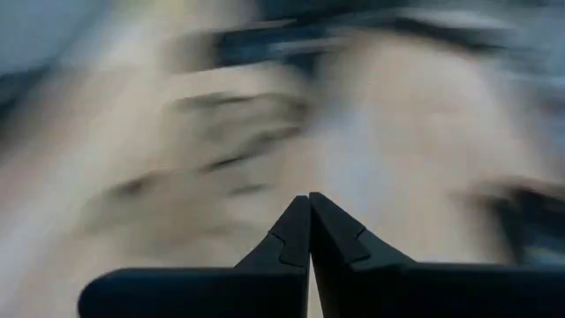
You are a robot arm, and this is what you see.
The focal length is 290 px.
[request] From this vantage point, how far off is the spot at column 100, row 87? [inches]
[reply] ~14 inches.
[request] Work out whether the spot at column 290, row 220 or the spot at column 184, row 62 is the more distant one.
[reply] The spot at column 184, row 62.
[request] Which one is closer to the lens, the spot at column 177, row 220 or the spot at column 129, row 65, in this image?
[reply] The spot at column 177, row 220.
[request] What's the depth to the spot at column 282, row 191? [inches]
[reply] ~13 inches.
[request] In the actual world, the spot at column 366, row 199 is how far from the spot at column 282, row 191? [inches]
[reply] ~4 inches.
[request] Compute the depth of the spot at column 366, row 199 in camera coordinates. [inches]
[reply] ~13 inches.
